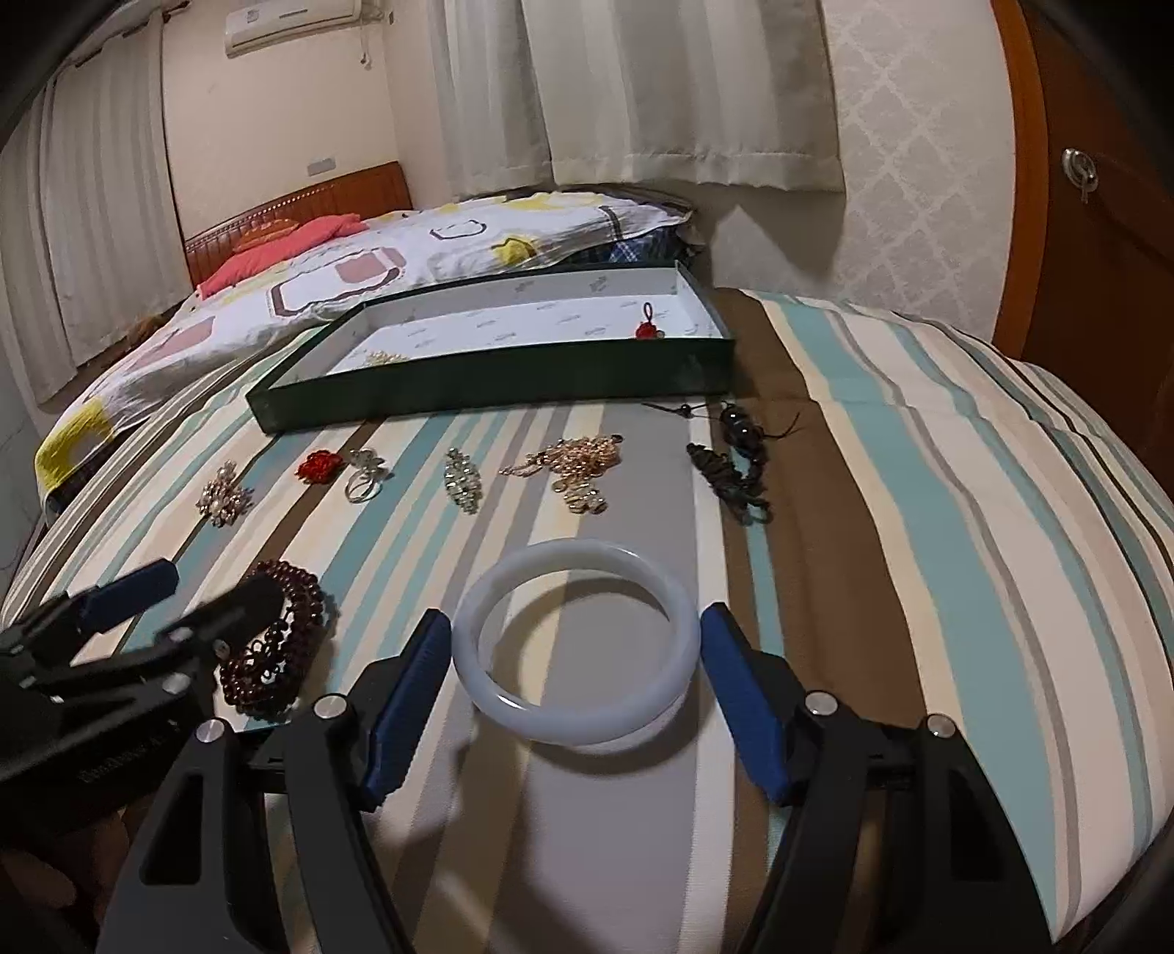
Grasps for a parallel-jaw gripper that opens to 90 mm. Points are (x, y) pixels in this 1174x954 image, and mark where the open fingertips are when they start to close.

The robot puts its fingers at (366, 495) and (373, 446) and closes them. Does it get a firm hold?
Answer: Yes

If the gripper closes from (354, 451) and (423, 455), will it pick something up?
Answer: No

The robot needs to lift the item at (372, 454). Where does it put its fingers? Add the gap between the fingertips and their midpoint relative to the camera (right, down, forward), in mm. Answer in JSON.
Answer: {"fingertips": [[340, 465], [409, 472]], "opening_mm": 50, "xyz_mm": [-105, -19, 219]}

